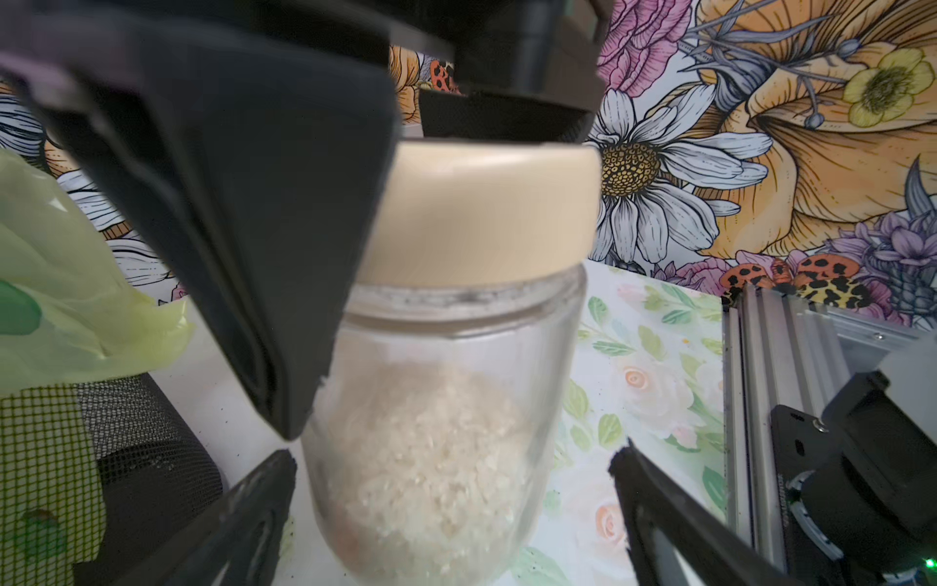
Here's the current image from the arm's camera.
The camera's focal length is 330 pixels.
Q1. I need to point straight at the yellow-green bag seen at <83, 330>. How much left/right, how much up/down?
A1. 16.7 cm left / 0.4 cm up

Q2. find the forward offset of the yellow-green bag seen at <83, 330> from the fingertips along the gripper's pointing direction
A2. ~5.9 cm

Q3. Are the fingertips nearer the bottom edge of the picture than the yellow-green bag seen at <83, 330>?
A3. yes

